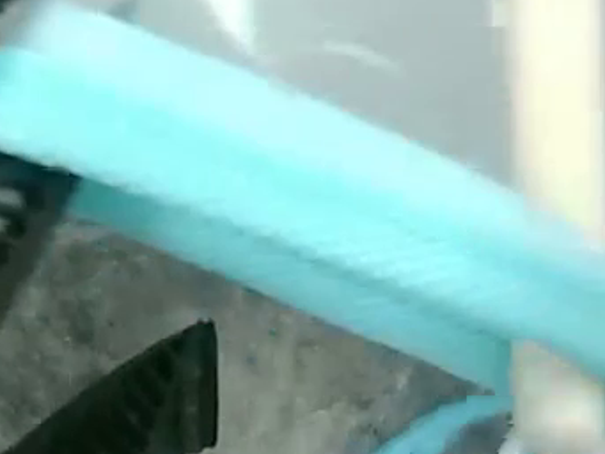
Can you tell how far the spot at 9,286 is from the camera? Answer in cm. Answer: 9.2 centimeters
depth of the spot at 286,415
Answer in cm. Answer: 20.4 centimeters
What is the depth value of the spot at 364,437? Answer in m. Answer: 0.208 meters
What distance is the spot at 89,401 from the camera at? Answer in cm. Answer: 10.4 centimeters
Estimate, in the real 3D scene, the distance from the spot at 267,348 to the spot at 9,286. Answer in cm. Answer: 11.3 centimeters
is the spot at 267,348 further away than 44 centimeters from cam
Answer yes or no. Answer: no
